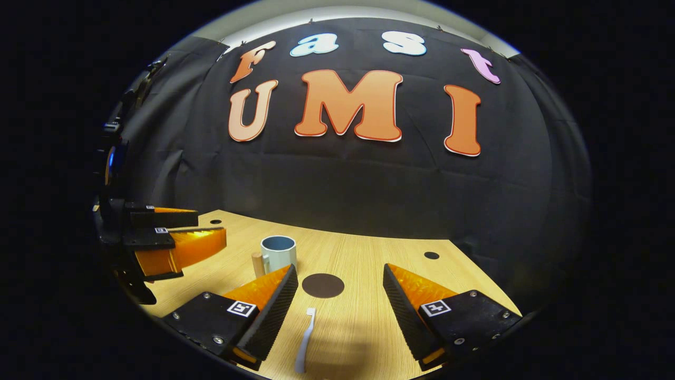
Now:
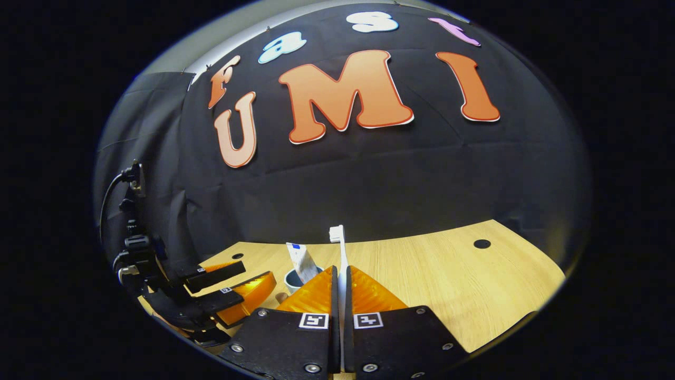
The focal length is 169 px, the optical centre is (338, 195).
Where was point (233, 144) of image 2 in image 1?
[243, 120]
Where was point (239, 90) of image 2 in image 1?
[264, 75]
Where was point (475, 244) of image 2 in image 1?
[426, 254]
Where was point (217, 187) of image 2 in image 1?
[213, 154]
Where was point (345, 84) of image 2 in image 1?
[355, 96]
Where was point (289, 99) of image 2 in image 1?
[305, 96]
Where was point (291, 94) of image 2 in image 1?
[308, 92]
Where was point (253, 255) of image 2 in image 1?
[230, 224]
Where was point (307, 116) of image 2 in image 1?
[315, 115]
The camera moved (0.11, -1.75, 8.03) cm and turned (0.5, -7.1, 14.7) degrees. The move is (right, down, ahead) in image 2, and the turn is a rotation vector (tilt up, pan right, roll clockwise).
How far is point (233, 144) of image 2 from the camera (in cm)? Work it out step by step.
Match in image 1: (243, 120)
Lens distortion: too large to triangulate
Depth by eye ≈ 52.2 cm
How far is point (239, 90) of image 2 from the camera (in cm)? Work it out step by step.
Match in image 1: (264, 75)
Lens distortion: too large to triangulate
Depth by eye ≈ 44.1 cm
